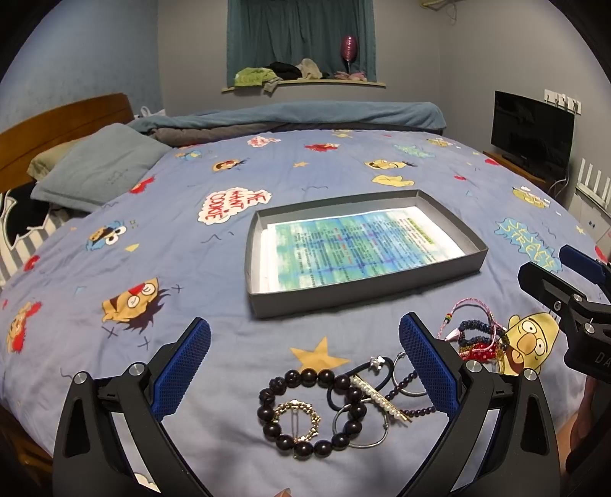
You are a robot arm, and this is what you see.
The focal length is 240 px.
the point at [361, 310] to the point at [150, 140] straight line (inches) ... 50.7
the point at [361, 310]/the point at [241, 252] farther from lens ... point at [241, 252]
est. distance the point at [339, 51] to the point at [141, 121] (inches) ... 93.9
the point at [471, 191] camera depth (inches) ... 17.9
measured depth of the point at [426, 320] (inches) ... 8.4
deeper object, the point at [150, 140] vs the point at [339, 51] ... point at [339, 51]
the point at [141, 121] distance to camera (inches) ... 38.6
